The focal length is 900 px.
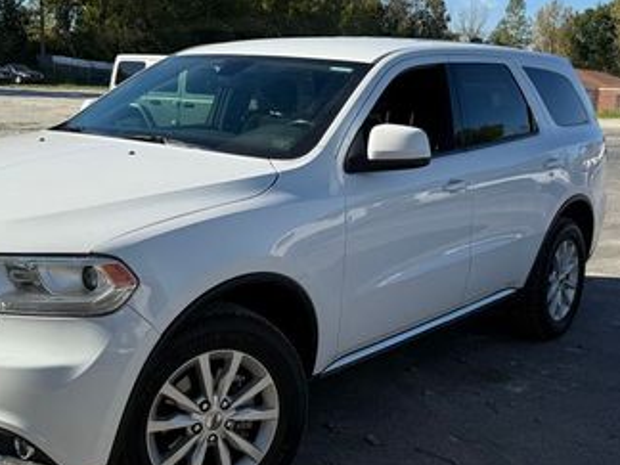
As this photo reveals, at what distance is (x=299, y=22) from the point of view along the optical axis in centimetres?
7358

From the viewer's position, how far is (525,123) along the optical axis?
5.34 meters

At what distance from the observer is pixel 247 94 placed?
14.0 feet

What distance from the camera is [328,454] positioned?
13.0 feet

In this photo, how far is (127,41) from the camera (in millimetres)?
67628

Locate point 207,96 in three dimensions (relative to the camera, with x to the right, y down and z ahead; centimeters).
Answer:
(-51, -67, 442)

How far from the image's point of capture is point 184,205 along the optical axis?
10.3 feet

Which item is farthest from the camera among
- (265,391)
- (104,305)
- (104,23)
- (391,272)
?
(104,23)

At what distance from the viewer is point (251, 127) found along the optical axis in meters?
4.02

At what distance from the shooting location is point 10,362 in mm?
2709

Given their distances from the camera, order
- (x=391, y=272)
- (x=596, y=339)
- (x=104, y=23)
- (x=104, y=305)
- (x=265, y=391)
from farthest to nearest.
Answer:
(x=104, y=23)
(x=596, y=339)
(x=391, y=272)
(x=265, y=391)
(x=104, y=305)

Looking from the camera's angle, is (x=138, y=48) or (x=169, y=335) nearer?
(x=169, y=335)

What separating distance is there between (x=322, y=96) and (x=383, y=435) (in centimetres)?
157

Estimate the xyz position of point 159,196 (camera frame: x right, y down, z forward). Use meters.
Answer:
(-0.53, -0.13, 3.16)

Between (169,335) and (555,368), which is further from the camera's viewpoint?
(555,368)

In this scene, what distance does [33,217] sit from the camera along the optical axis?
291 cm

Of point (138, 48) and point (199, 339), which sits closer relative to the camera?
point (199, 339)

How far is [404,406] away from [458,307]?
0.60 meters

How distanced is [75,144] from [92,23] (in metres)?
67.2

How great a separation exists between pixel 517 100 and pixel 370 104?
166 centimetres

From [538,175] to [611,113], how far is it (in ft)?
166

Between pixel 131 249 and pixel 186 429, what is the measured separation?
721 millimetres

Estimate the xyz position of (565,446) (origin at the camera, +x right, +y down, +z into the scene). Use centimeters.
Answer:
(116, 97, 421)
